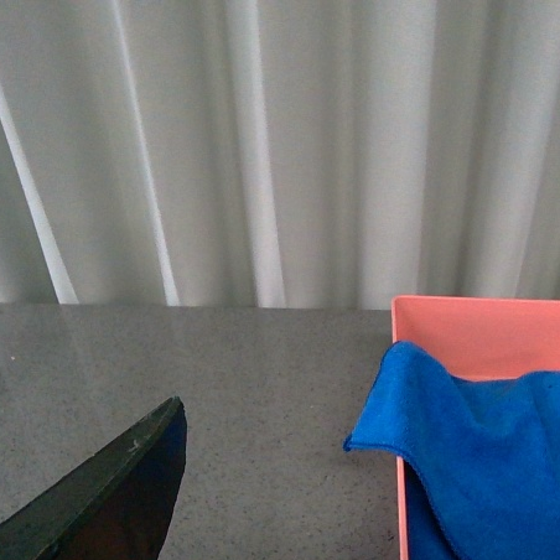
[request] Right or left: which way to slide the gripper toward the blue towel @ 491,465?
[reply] right
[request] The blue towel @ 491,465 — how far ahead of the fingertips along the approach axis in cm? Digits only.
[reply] 19.7
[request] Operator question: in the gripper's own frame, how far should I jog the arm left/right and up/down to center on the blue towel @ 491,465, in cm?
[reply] right 10.9 and down 23.6
